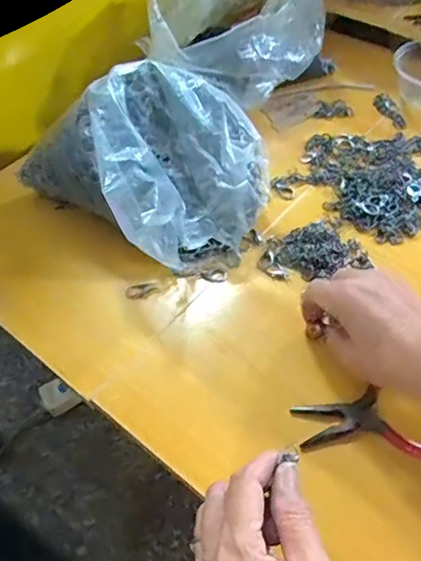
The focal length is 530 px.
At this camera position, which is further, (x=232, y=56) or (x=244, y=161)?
(x=232, y=56)

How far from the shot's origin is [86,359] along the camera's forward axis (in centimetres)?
43.5

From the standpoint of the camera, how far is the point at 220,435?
383 millimetres

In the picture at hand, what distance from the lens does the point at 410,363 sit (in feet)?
1.08

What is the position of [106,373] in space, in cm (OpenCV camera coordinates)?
(-8.2, 7.4, 42.3)

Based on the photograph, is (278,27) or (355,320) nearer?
(355,320)

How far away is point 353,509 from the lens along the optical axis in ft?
1.15

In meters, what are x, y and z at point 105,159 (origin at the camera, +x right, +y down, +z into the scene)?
(-0.089, -0.102, 0.454)

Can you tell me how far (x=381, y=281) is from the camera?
1.177 feet

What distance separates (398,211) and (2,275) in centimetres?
37.4

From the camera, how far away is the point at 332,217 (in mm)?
514

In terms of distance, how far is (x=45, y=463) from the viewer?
2.986 feet

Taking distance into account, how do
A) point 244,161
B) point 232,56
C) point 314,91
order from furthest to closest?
point 314,91 > point 232,56 > point 244,161

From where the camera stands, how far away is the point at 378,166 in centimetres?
55.0

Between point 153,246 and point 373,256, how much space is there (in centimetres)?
20.0

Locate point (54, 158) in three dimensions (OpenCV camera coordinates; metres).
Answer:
(-0.146, -0.114, 0.501)

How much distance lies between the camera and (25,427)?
0.93m

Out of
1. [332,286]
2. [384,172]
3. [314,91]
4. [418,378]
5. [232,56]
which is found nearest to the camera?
[418,378]

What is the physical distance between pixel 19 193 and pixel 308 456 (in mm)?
381

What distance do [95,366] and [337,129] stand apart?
0.39 metres

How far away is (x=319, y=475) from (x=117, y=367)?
17.4 cm

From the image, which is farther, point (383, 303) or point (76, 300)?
point (76, 300)

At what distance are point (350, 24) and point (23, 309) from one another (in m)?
0.59
